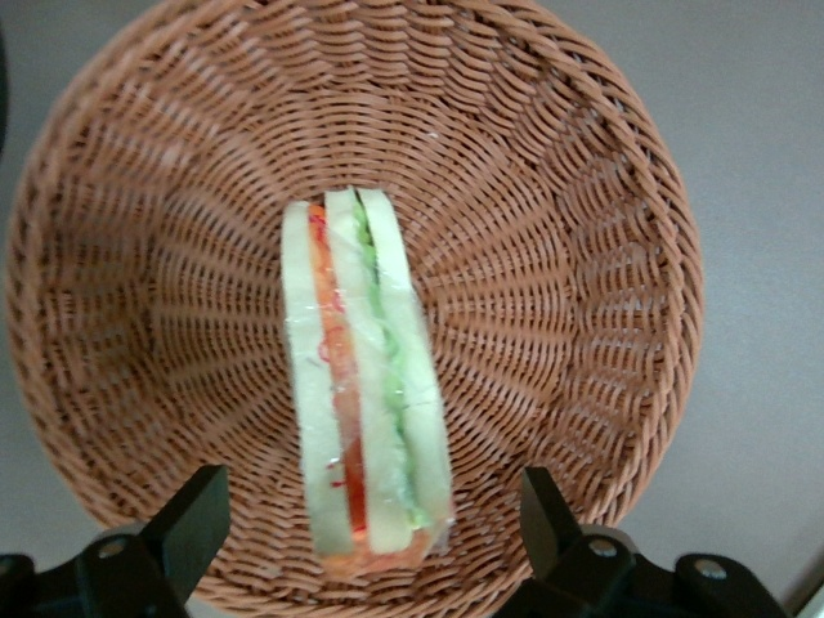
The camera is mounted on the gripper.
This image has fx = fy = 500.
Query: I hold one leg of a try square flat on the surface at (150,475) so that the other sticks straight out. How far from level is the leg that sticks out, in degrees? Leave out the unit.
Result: 32
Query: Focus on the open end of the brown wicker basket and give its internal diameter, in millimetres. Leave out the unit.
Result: 274
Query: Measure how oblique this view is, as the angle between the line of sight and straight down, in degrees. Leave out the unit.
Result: 8
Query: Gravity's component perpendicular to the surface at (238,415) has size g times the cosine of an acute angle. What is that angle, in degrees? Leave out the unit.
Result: 2
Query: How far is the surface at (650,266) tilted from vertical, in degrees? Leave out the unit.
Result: 26
